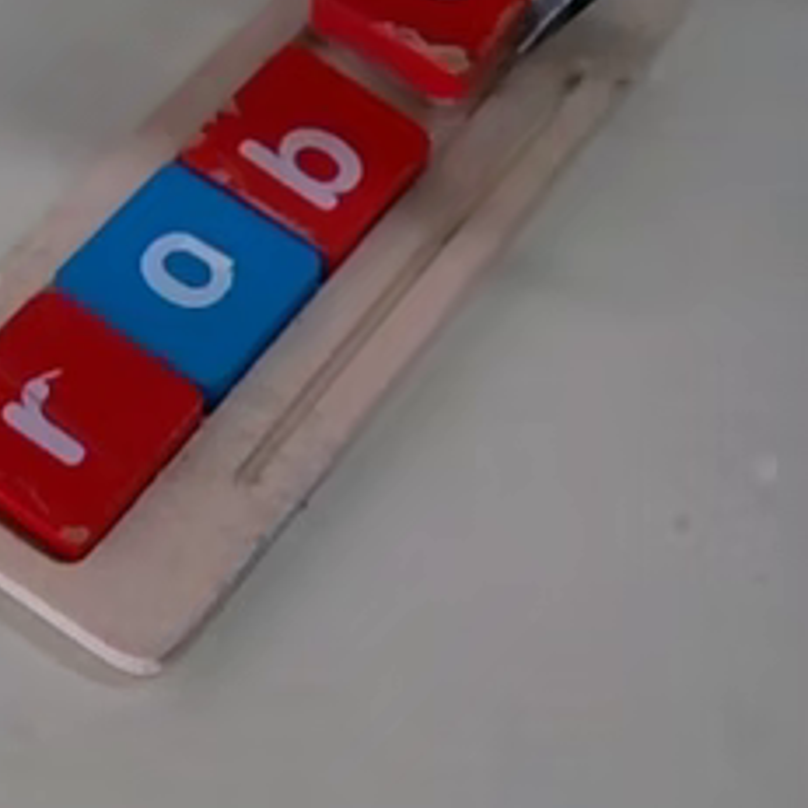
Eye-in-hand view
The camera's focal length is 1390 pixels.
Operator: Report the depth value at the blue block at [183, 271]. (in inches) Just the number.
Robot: 8.2
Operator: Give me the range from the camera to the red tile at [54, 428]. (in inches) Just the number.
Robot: 7.7
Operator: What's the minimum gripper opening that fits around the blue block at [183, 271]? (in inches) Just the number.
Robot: 1.2
